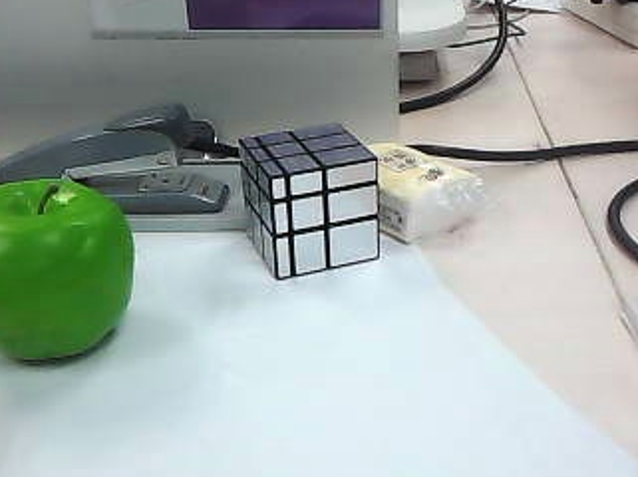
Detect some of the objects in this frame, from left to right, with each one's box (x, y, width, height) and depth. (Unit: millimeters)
mirror puzzle cube: [239, 123, 141, 155]; 446 mm
yellow wrapped eraser: [370, 143, 113, 99]; 481 mm

